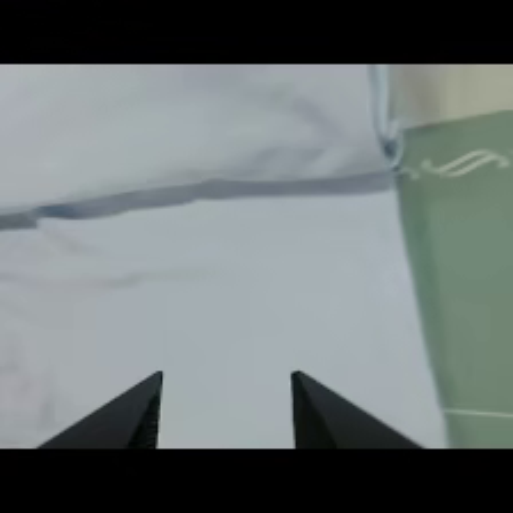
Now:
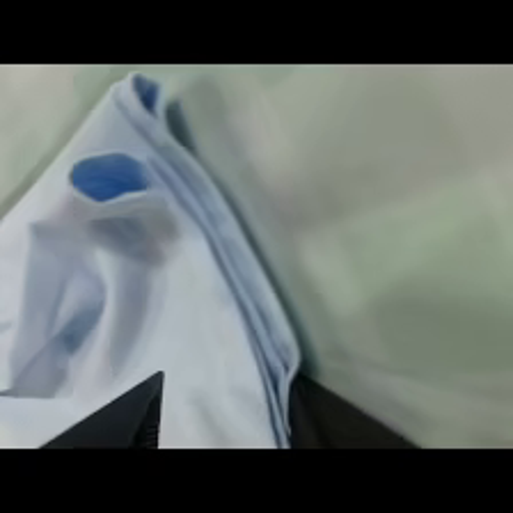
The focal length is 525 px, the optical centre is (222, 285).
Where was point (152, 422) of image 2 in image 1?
on the gripper
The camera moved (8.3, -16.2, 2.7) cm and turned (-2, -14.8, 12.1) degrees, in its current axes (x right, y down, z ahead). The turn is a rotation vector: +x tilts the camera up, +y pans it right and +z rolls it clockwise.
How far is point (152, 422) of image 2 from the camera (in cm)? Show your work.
Match in image 1: it moves with the camera, so can't triangulate
Depth ≈ 17.1 cm
